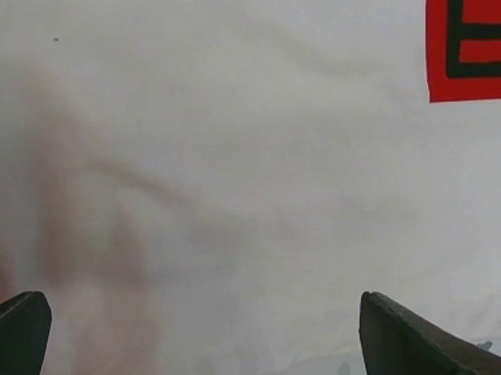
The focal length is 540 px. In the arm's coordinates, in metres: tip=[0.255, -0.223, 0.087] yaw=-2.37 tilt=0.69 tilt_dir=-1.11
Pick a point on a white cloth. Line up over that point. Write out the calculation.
White cloth: pixel (175, 70)
Spot straight below the gripper: (163, 240)
Offset right in the picture ≈ 0.005 m
Offset up in the picture ≈ 0.067 m
Picture right, in the arm's axes = (cos(yaw), sin(yaw)) = (cos(-2.37), sin(-2.37)) = (-0.717, -0.697)
Picture up, in the arm's axes = (-sin(yaw), cos(yaw)) = (0.697, -0.717)
Move = offset right × picture right + offset up × picture up = 0.005 × (-0.717, -0.697) + 0.067 × (0.697, -0.717) = (0.043, -0.052) m
Goal = tip + move = (0.255, -0.223) + (0.043, -0.052) = (0.298, -0.275) m
Length of the move = √(0.043² + (-0.052)²) = 0.067 m
Lined up already (within 0.02 m)? 0.067 ≥ 0.02, so no
